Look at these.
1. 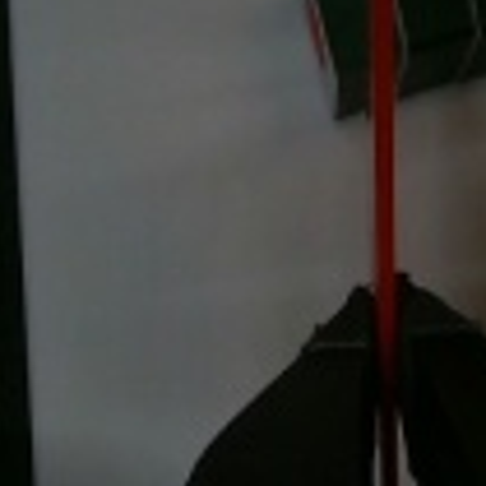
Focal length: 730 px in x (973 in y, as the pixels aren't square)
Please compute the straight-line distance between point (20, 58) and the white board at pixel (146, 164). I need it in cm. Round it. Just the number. 5
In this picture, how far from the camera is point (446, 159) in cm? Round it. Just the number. 25
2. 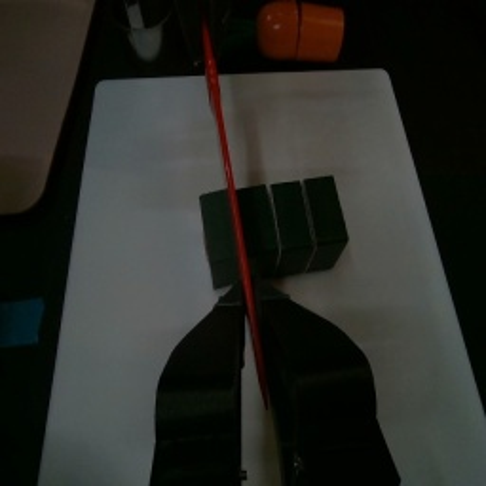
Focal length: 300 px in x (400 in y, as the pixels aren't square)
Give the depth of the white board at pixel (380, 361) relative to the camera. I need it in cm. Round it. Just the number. 21
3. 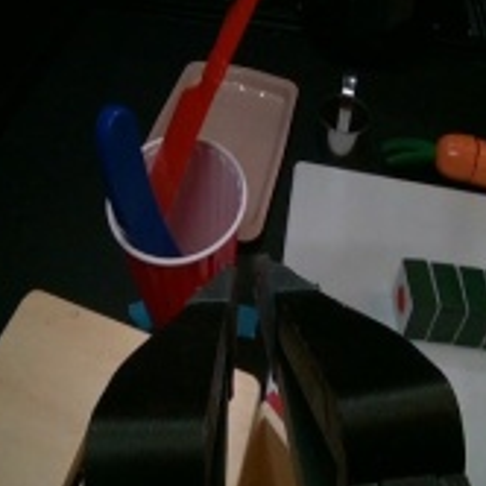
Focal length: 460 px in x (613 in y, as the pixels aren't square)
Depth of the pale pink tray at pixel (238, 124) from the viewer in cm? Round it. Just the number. 53
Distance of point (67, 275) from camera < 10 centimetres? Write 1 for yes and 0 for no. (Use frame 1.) 0
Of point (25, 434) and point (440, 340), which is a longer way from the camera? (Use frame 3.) point (440, 340)
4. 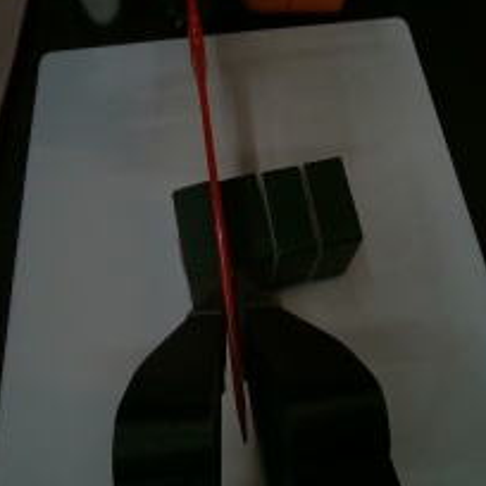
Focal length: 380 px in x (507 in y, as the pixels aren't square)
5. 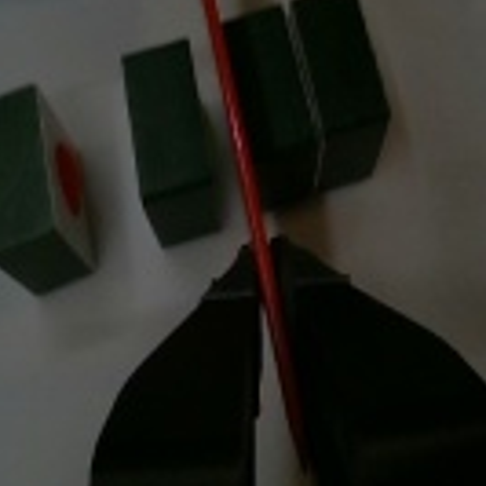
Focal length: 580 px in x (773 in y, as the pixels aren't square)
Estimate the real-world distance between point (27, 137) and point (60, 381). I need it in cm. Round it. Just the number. 6
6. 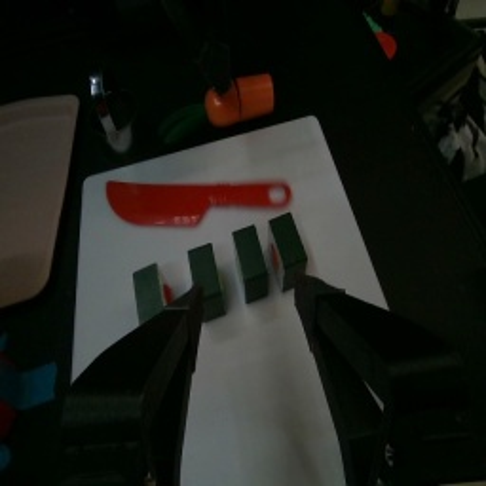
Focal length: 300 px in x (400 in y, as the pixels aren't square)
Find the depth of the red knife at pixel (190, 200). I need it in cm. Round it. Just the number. 31
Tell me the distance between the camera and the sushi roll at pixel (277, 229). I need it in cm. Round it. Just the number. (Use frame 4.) 19
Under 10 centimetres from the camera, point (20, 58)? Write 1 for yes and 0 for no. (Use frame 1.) 0
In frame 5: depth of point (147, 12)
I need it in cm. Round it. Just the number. 22
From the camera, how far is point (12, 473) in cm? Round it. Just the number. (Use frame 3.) 22
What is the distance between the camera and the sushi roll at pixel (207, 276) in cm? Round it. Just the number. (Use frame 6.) 24
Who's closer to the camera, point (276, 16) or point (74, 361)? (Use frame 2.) point (74, 361)
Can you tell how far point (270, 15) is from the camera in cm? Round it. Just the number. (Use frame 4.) 29
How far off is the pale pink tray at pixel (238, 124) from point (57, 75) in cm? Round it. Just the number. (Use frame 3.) 24
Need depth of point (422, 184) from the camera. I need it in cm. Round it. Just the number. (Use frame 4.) 25
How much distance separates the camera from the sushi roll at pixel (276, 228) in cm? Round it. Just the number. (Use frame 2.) 19
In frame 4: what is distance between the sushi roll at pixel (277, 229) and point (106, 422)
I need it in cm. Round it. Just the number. 12
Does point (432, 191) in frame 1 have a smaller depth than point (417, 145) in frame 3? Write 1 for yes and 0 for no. 1
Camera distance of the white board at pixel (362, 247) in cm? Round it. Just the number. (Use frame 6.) 29
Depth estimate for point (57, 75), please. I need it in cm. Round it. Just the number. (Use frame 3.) 58
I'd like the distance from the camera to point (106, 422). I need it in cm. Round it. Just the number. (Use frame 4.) 19
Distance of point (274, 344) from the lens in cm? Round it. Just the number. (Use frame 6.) 26
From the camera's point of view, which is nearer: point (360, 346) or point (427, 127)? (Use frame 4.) point (360, 346)
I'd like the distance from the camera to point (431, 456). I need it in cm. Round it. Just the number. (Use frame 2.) 19
